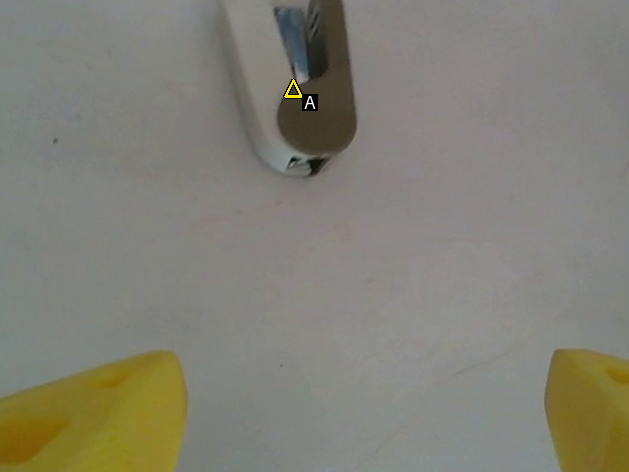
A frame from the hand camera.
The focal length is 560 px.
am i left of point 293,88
no

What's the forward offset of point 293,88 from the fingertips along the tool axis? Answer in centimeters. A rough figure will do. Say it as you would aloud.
ten centimetres

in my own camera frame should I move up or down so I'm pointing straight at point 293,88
up

